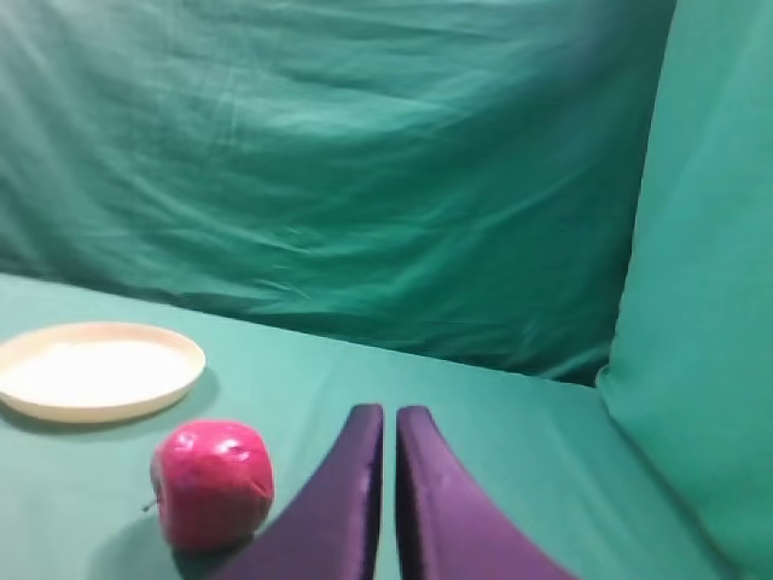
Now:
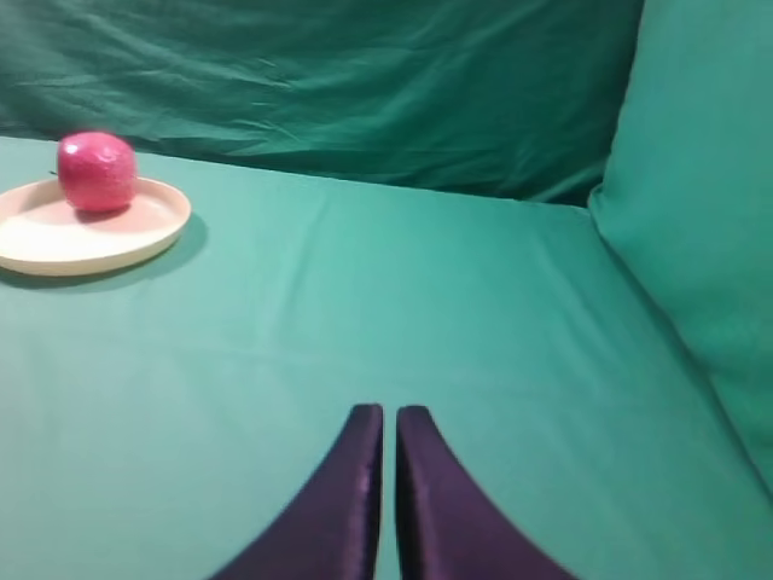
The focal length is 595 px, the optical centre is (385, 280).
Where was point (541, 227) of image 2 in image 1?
[551, 403]
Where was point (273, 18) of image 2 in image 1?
[304, 194]
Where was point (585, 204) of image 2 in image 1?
[593, 384]
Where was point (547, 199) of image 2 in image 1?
[555, 377]
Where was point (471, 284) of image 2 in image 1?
[485, 457]
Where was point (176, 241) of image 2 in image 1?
[189, 392]
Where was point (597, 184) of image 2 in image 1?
[603, 364]
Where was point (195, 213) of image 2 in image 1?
[209, 366]
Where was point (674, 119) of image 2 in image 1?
[678, 307]
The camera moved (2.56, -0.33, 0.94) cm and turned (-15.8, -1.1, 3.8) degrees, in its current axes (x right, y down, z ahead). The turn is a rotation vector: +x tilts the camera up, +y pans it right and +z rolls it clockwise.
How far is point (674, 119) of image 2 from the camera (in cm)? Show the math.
Same point in image 1: (678, 307)
Lens distortion: small
With the camera's turn undone = (678, 307) rotated by (15.8, 1.1, -3.8) degrees = (697, 119)
Parallax in x = 697 - 674 = 23 px
Pixels from centre = 697 - 385 = 312 px
Depth = (focal length × move right - pixels from centre × move ahead) / parallax = (595 × 2.56 - 312 × 0.94) / 23 = (1523.2 - 293.28) / 23 = 1229.92 / 23 = 53.5 cm
